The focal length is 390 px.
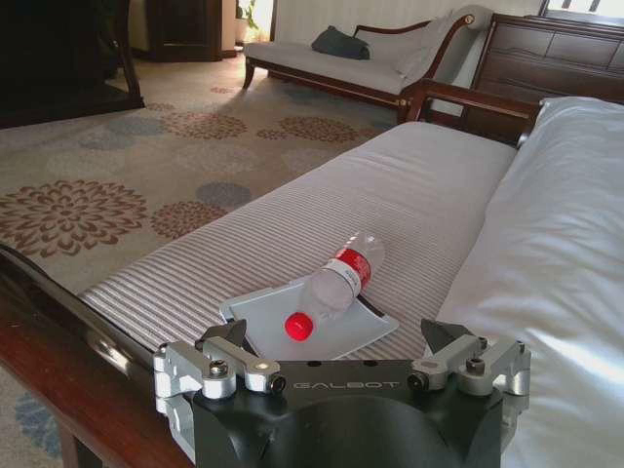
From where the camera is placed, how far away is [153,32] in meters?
3.73

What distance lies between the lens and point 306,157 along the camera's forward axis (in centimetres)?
224.1

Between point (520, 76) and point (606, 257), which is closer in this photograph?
point (606, 257)

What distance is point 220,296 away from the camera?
20.79 inches

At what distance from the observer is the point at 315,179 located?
35.63 inches

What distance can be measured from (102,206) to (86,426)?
1.47 m

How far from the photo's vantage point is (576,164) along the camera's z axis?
27.74 inches

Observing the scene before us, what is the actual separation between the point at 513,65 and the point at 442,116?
765mm

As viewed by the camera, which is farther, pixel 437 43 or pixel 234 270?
pixel 437 43

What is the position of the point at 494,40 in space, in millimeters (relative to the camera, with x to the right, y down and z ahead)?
(1214, -1347, 2582)

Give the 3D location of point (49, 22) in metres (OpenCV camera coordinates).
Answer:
(-1.605, -1.311, 2.305)

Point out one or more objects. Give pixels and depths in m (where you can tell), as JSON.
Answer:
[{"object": "striped bench", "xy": [322, 210], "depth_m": 0.782}, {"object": "small clear bottle", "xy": [335, 284]}, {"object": "pale tray", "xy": [375, 326], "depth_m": 0.504}, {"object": "cream chaise lounge", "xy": [370, 62], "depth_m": 3.202}]

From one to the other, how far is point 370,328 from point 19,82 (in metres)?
2.81

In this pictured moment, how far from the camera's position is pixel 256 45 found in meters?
3.26

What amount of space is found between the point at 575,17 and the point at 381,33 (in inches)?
54.90

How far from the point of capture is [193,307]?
50.4 cm

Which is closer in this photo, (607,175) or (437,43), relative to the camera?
(607,175)

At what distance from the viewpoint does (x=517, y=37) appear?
2.51 m
